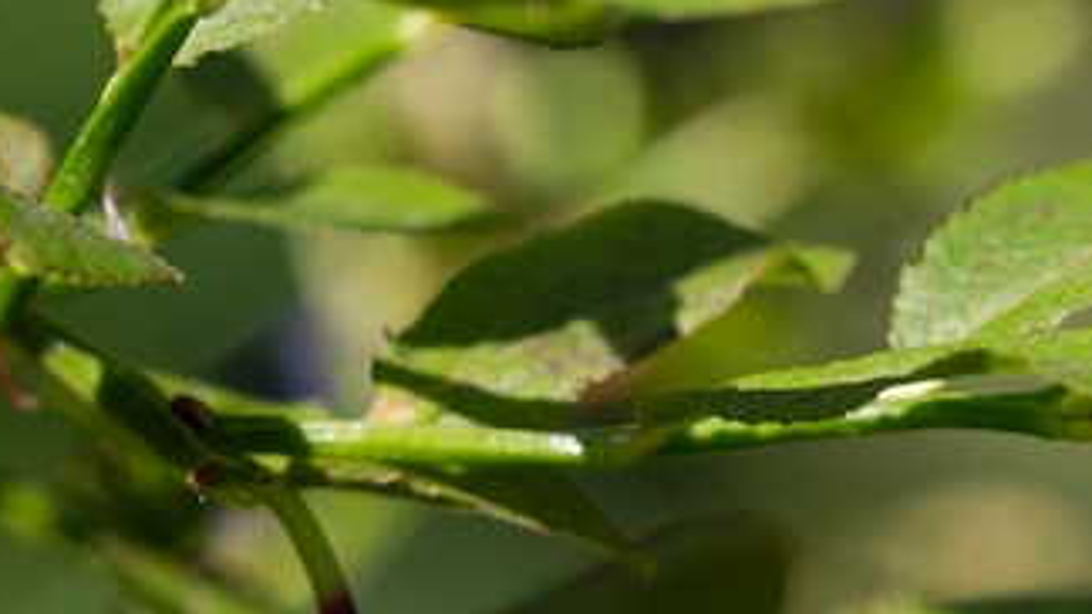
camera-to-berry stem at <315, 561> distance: 110 millimeters.
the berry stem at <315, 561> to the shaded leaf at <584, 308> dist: 9 millimeters.
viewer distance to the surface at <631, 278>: 113 millimeters.
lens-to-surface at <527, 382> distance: 109 millimeters.
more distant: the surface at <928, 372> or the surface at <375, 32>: The surface at <375, 32>.
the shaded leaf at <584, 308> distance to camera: 111 millimeters.
